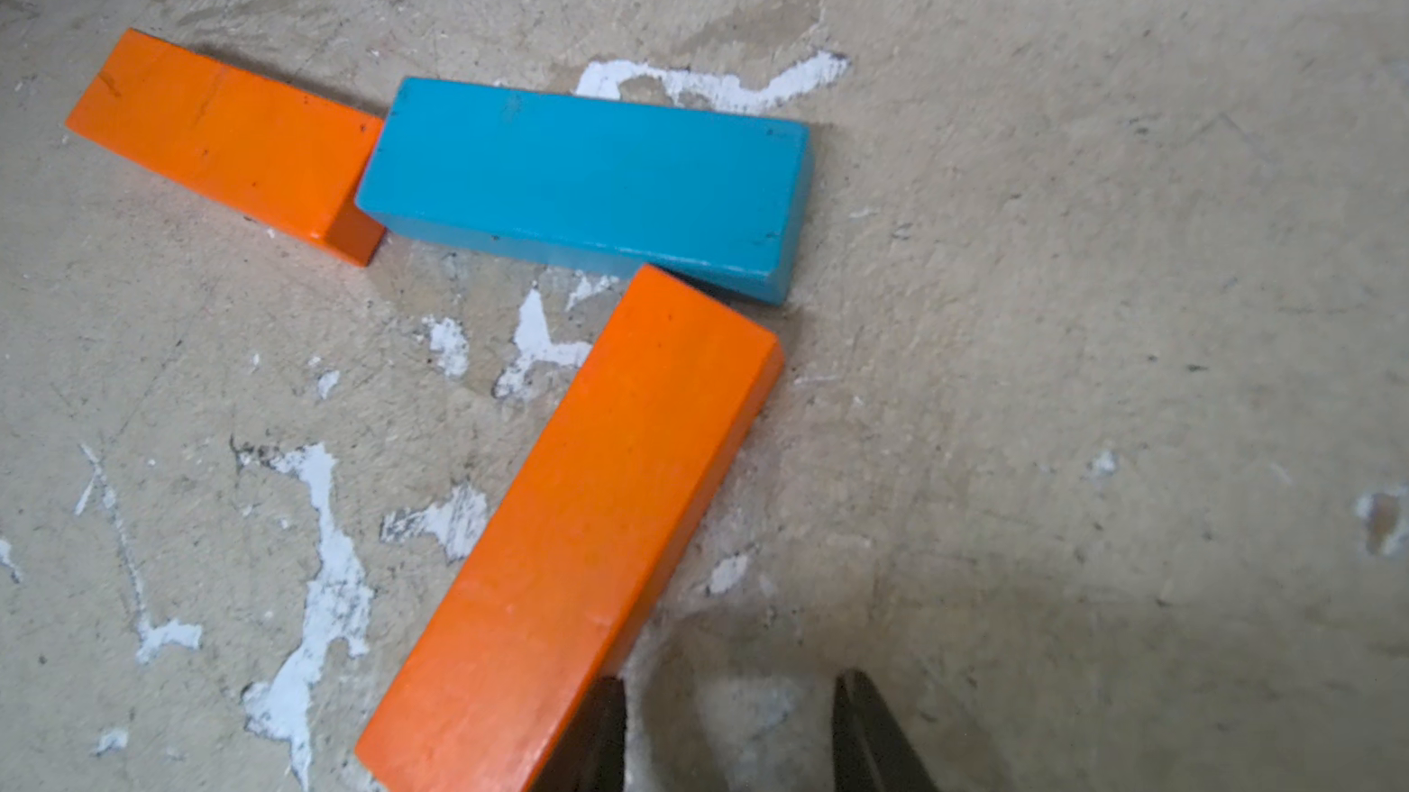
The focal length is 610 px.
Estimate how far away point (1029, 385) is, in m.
0.106
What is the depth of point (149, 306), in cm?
14.9
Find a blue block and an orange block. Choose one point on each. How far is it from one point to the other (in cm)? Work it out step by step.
Blue block: pixel (551, 178), depth ~ 11.7 cm
Orange block: pixel (269, 149), depth ~ 13.4 cm
Offset in the image plane ~ 6.8 cm
Depth offset = 13.4 - 11.7 = 1.7 cm
Straight-line distance = sqrt(offset in the image plane**2 + depth offset**2) = sqrt(6.8**2 + 1.7**2) = 7.0 cm
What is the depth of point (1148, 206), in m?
0.109
